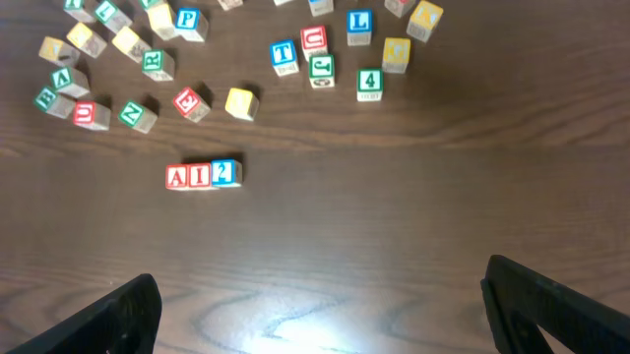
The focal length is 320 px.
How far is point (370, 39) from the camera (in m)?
0.408
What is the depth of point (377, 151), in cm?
40.1
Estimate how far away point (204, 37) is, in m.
0.448
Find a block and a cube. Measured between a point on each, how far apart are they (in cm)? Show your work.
Block: at (425, 18), depth ≈ 38.3 cm
Cube: at (139, 118), depth ≈ 41.6 cm
Gap in the image plane ≈ 38.1 cm
Depth gap = 41.6 - 38.3 = 3.3 cm
Distance = √(gap in the image plane² + depth gap²) = √(38.1² + 3.3²) = 38.2 cm
